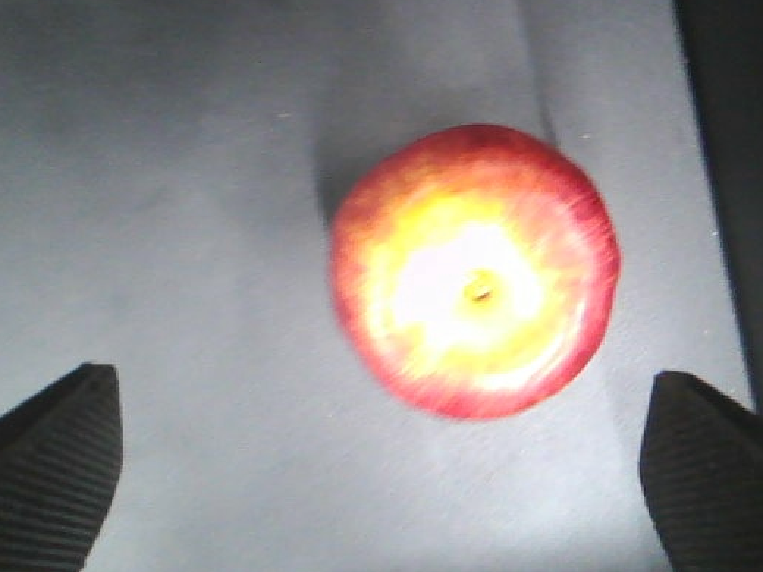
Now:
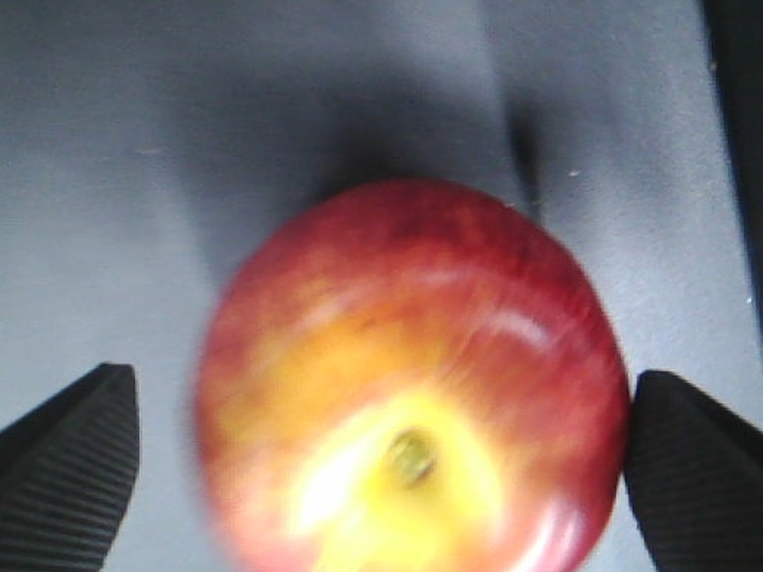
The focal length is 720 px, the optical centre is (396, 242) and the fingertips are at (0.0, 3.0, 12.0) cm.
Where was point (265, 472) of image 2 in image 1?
[382, 283]
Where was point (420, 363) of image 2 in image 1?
[487, 214]
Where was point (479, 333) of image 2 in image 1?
[523, 198]
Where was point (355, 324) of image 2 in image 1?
[448, 191]
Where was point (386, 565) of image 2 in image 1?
[463, 347]
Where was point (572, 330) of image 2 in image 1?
[581, 200]
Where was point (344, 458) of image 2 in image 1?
[432, 275]
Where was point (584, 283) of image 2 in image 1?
[589, 182]
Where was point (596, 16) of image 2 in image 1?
[603, 26]
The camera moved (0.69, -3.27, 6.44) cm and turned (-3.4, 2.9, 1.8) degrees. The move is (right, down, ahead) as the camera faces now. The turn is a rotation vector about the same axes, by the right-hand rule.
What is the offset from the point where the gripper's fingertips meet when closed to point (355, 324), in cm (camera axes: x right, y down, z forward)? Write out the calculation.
Same point in image 1: (448, 191)
Lens distortion: small
Without the rotation = (448, 191) rotated by (3.4, -2.9, -1.8) degrees = (409, 147)
Shift in y = 147 - 324 = -177 px
Pixels from centre = 147 - 242 = -95 px
Depth = (focal length * move down - pixels from centre * move ahead) / shift = (720 * (-3.27) - (-95) * 6.44) / (-177) = (-2354.4 - (-611.8)) / (-177) = -1742.6 / (-177) = 9.8 cm
Right of the camera = (x - centre x) * depth / focal length = (355 - 396) * 9.8 / 720 = -0.6 cm
Down from the camera = (y - centre y) * depth / focal length = (324 - 242) * 9.8 / 720 = 1.1 cm
From the fingertips = (right, down, depth) - fingertips = (-0.6, 1.1, 9.8) - (0.0, 3.0, 12.0) = (-0.6, -1.9, -2.2) cm
Is that point where the fingertips would close? no
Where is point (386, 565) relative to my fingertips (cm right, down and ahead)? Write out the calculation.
Same point in image 1: (463, 347)
Lens distortion: small
Without the rotation = (463, 347) rotated by (3.4, -2.9, -1.8) degrees = (429, 302)
Shift in y = 302 - 565 = -263 px
Pixels from centre = 302 - 242 = 60 px
Depth = (focal length * move down - pixels from centre * move ahead) / shift = (720 * (-3.27) - 60 * 6.44) / (-263) = (-2354.4 - 386.4) / (-263) = -2740.8 / (-263) = 10.4 cm
Right of the camera = (x - centre x) * depth / focal length = (386 - 396) * 10.4 / 720 = -0.1 cm
Down from the camera = (y - centre y) * depth / focal length = (565 - 242) * 10.4 / 720 = 4.7 cm
From the fingertips = (right, down, depth) - fingertips = (-0.1, 4.7, 10.4) - (0.0, 3.0, 12.0) = (-0.1, 1.7, -1.6) cm
Is that point where the fingertips would close? yes
